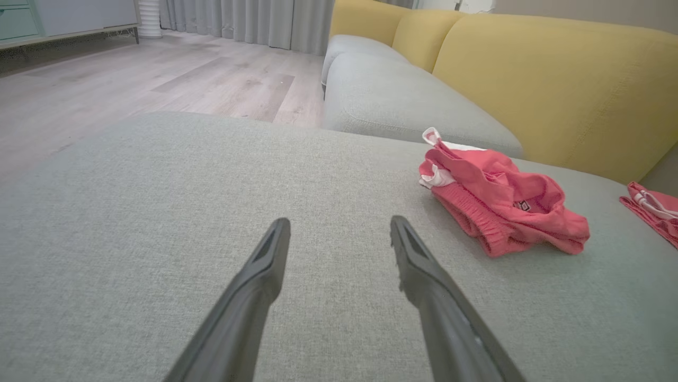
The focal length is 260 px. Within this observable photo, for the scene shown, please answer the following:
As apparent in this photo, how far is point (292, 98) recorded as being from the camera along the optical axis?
1780 mm

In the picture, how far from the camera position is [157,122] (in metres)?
0.389

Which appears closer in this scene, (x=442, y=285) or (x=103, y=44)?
(x=442, y=285)

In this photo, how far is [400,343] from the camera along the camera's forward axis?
0.594 ft

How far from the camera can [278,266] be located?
0.087m

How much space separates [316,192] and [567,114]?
0.780m

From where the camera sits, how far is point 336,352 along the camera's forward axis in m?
0.171

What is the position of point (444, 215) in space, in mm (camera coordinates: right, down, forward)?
(120, 14, 293)

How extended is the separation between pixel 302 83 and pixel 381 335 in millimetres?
2274

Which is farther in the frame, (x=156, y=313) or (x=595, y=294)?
(x=595, y=294)

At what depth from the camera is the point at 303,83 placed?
7.075ft

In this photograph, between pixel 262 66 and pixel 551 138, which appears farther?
pixel 262 66

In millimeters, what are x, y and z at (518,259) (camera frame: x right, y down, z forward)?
(182, 58, 258)

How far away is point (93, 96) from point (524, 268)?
74.95 inches

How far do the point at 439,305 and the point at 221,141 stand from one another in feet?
1.194

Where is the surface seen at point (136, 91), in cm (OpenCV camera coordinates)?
(-114.8, -62.8, 142.2)

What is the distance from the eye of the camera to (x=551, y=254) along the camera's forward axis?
27.2 centimetres

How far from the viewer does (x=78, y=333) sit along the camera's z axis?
15.2 cm

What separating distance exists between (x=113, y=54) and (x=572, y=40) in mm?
2864

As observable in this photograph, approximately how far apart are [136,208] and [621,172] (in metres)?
1.080

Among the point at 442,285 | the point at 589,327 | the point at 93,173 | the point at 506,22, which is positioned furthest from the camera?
the point at 506,22

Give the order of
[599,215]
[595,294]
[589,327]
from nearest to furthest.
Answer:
[589,327], [595,294], [599,215]

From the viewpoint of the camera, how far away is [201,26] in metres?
3.277
